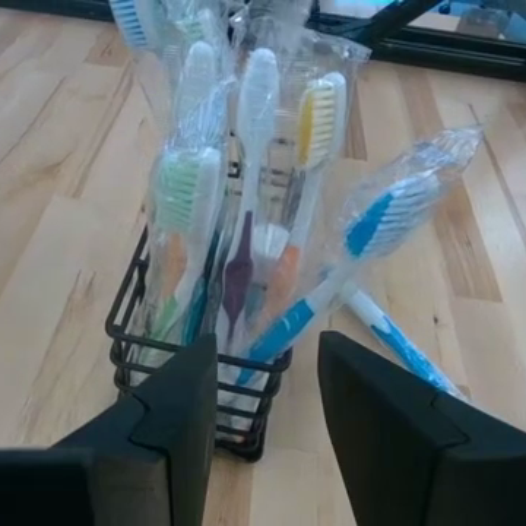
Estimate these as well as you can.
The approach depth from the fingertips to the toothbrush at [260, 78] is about 6.4 cm.
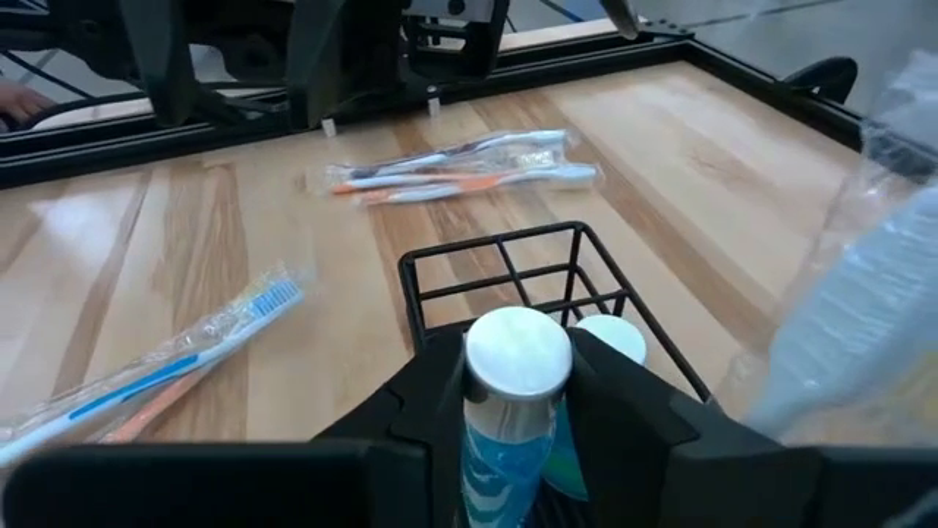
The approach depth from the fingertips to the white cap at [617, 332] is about 3.4 cm.
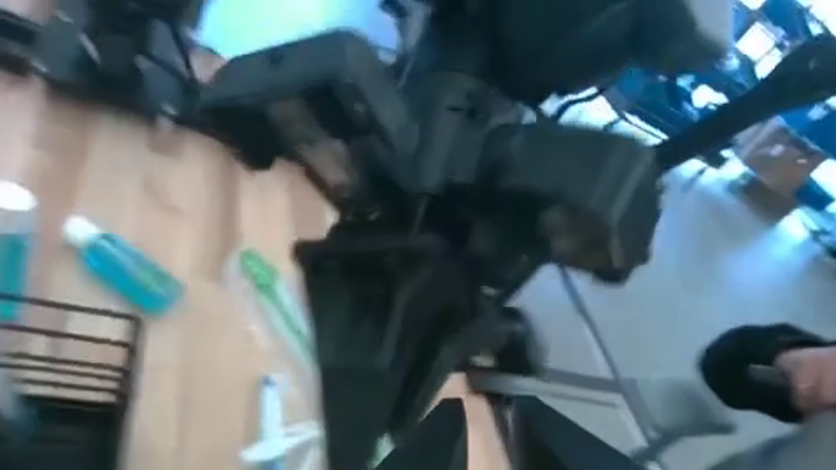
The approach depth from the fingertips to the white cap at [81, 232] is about 30.9 cm.
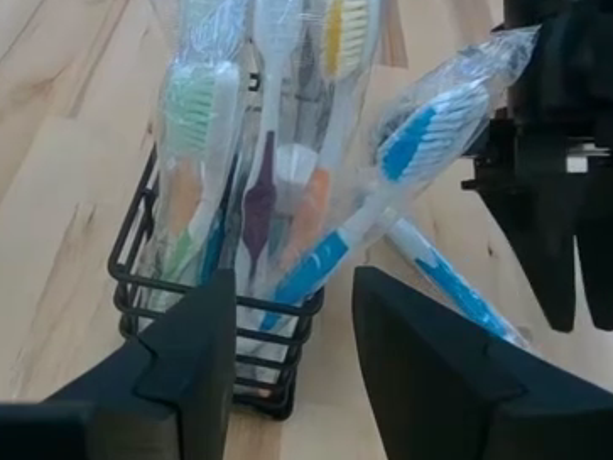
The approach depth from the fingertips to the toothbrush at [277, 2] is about 6.5 cm.
